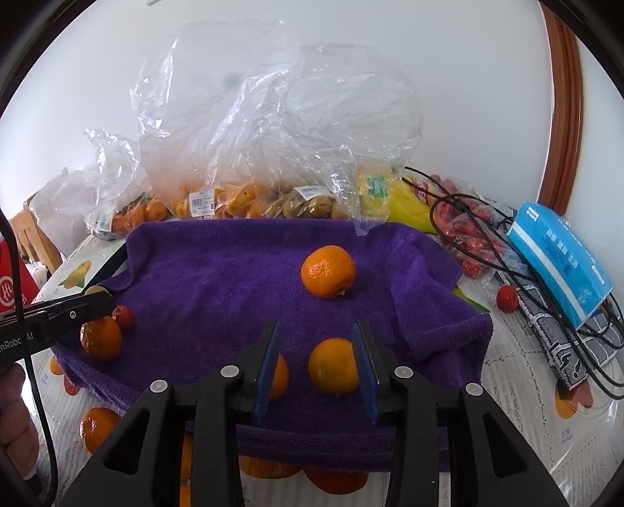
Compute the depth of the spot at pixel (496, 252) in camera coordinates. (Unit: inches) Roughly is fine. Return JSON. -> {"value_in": 8}
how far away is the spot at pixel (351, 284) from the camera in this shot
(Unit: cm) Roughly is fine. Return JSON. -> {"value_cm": 19}
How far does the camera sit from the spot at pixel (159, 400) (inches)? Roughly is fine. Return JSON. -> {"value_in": 2}
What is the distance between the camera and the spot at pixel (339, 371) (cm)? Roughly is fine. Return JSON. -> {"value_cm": 13}
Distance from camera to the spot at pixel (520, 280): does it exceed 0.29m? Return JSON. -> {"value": false}
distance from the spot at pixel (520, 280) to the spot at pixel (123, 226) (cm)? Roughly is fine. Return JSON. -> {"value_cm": 54}
